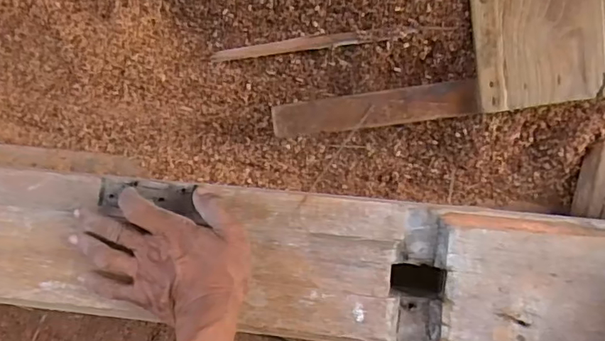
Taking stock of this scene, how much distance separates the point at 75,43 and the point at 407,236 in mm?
406

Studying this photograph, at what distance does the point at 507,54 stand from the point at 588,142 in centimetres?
12.8

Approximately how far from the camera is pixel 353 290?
466 mm

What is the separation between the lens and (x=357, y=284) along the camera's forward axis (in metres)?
0.465

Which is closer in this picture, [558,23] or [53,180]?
[558,23]

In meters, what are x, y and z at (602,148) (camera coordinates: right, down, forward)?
(0.291, -0.022, 0.490)

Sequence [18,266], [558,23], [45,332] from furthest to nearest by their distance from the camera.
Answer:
[45,332], [18,266], [558,23]

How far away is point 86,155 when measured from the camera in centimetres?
58.6

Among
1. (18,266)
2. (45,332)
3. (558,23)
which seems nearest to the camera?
(558,23)

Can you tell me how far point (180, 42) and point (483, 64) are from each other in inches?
12.15

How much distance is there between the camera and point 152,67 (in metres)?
0.548

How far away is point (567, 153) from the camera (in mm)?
496

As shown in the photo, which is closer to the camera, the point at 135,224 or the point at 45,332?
the point at 135,224

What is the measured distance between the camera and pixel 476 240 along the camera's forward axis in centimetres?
45.6

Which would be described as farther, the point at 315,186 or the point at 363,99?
the point at 315,186

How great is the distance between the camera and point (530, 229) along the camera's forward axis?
456 millimetres

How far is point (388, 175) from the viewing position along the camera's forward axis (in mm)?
536

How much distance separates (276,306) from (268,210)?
0.296ft

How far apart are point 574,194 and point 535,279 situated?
11.3cm

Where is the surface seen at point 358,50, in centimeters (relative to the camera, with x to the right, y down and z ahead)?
(5.3, -11.3, 47.7)

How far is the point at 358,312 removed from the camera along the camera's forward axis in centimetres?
46.5

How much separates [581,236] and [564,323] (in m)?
0.078

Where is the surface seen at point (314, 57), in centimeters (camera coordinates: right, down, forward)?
(1.2, -11.2, 49.8)
